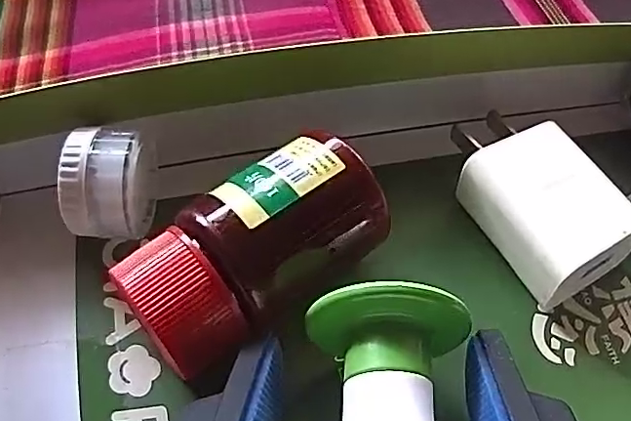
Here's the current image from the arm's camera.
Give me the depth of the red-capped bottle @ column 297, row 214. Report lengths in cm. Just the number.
11.8
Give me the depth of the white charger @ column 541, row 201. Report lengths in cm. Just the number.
13.9
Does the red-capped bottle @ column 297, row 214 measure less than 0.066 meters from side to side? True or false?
true
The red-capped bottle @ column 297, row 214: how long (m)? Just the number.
0.055
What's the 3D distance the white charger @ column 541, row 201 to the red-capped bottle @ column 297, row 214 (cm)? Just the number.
5.9
